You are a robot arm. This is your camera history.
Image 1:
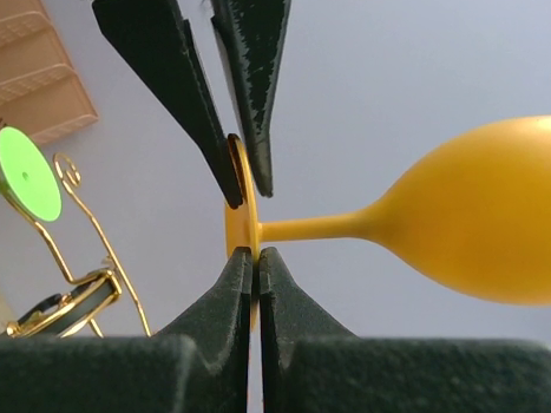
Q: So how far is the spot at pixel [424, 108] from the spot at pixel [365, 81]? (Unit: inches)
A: 5 in
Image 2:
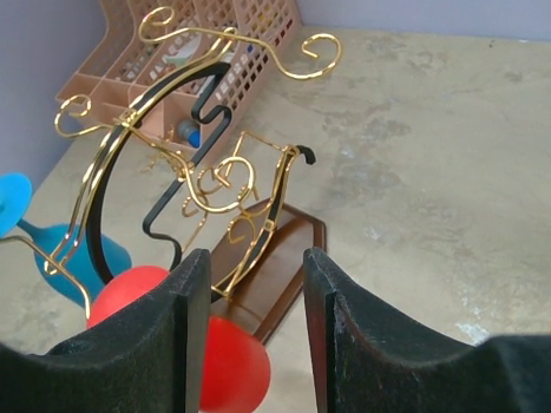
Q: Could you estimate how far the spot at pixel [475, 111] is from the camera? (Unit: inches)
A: 24 in
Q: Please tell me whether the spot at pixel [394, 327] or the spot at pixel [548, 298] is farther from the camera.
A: the spot at pixel [548, 298]
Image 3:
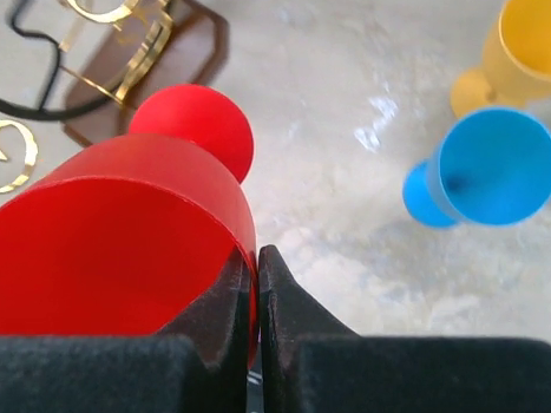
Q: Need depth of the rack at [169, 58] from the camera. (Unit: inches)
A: 21 in
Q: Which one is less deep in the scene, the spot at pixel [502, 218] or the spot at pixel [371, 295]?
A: the spot at pixel [502, 218]
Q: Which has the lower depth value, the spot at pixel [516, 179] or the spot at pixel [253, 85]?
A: the spot at pixel [516, 179]
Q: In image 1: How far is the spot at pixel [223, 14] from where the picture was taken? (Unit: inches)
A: 5 in
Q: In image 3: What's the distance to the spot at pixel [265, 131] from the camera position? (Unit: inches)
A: 21 in
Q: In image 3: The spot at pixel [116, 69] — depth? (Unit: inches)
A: 21 in
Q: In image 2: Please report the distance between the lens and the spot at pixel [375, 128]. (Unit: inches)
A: 26 in
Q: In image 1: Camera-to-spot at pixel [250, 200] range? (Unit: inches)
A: 6 in
